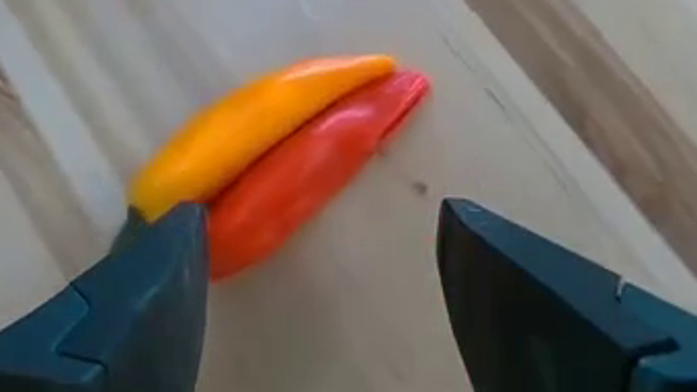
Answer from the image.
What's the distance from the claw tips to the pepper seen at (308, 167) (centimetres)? Looks like 1.6 cm.
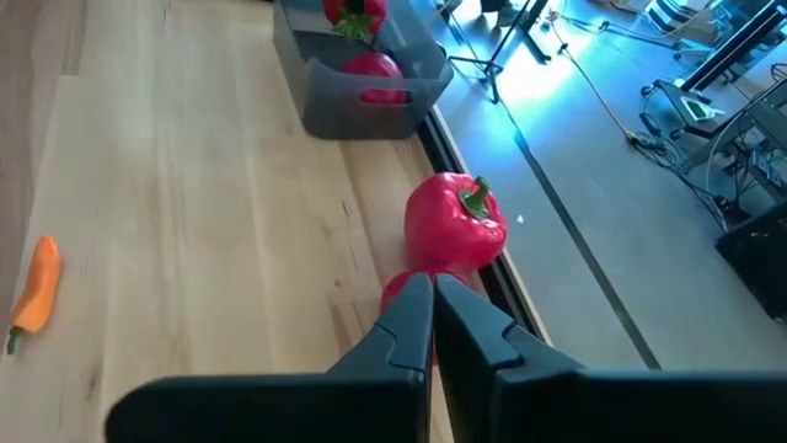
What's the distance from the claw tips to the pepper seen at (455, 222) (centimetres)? Looks like 17.6 cm.
